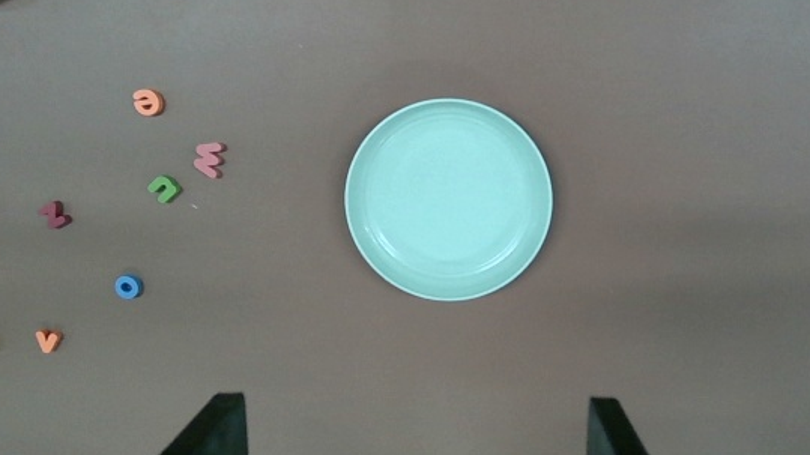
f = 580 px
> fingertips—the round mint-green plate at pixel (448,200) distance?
About 417 millimeters straight-line.
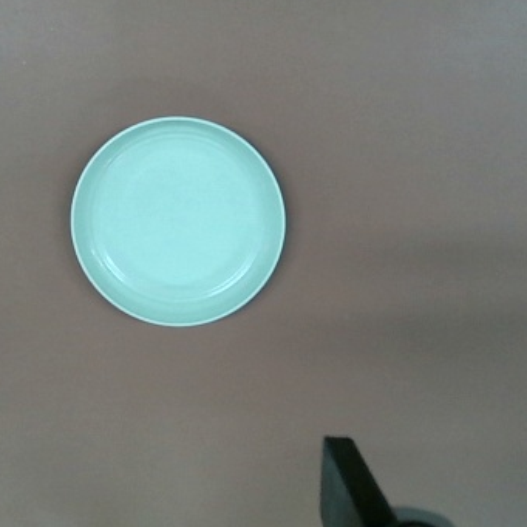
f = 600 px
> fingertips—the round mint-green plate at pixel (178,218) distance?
About 416 millimeters straight-line.
